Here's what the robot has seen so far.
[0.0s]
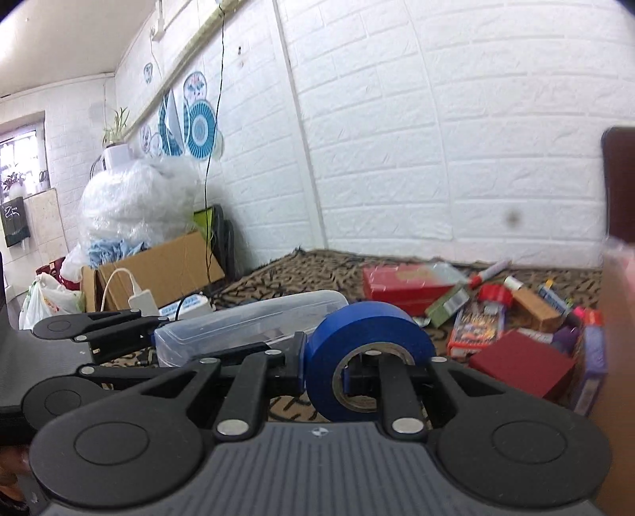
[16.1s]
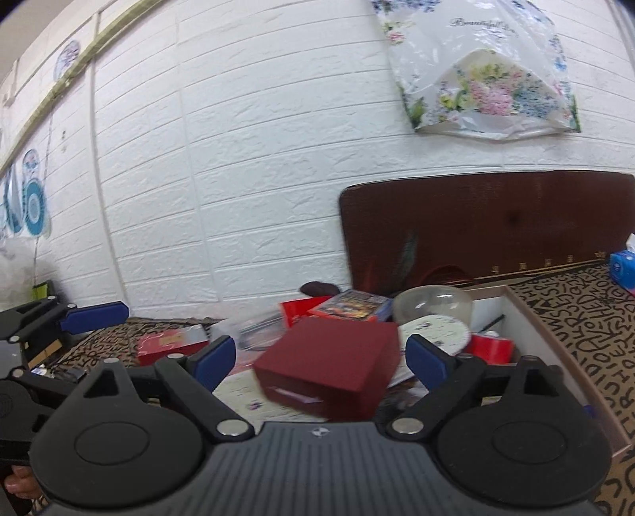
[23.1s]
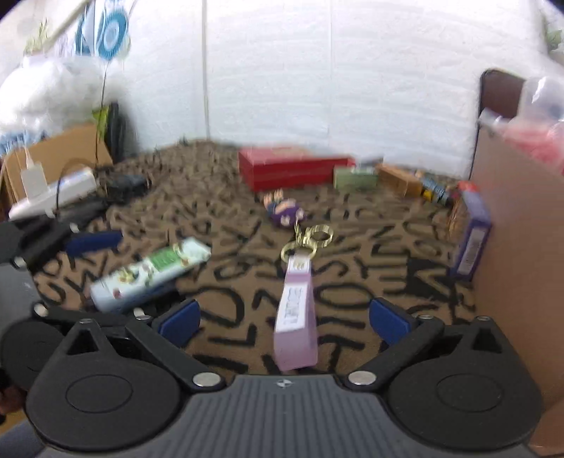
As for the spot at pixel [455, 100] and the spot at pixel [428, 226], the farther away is the spot at pixel [455, 100].
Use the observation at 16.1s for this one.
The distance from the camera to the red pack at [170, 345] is 41.2 cm.
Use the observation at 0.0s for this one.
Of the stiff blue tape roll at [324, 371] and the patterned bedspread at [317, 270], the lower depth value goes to the stiff blue tape roll.
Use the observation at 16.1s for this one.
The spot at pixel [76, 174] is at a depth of 56.2 cm.
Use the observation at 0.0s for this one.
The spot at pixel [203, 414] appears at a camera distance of 6.8 cm.
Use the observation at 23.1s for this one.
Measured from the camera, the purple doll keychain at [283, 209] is 23.9 cm away.
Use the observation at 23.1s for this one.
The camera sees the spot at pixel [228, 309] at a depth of 14.5 cm.
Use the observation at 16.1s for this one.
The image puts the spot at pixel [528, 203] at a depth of 45.0 cm.
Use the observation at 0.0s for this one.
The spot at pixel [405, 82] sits 42.3 cm from the camera.
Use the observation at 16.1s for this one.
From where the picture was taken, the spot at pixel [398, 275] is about 53.0 cm away.
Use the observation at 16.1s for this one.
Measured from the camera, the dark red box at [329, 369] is 14.3 cm away.
